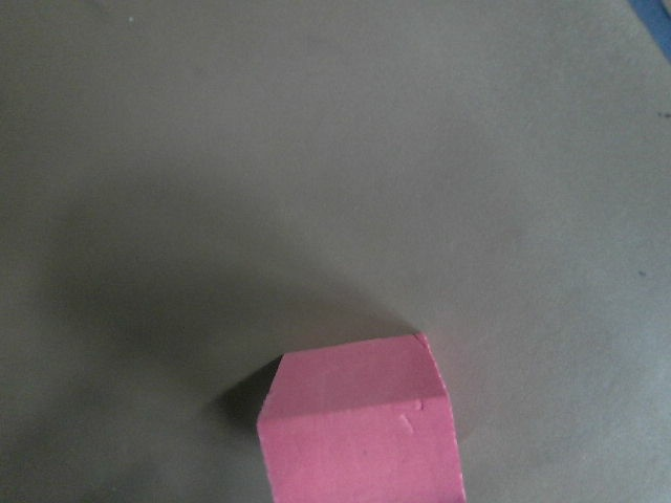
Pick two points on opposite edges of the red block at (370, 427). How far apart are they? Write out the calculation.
Physical size ≈ 6.0 cm
Edges: (261, 444), (451, 416)
Apparent size = sqrt((451 - 261)^2 + (444 - 416)^2) = 192 px
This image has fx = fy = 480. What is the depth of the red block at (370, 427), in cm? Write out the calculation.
Depth = focal length * physical size / apparent size = 480 * 6.0 / 192 = 15.0 cm
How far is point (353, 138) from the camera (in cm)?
19.7
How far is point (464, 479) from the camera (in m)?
0.218
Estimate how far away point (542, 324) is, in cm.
20.6
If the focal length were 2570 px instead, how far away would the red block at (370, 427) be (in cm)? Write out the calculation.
Depth = focal length * physical size / apparent size = 2570 * 6.0 / 192 = 80.3 cm
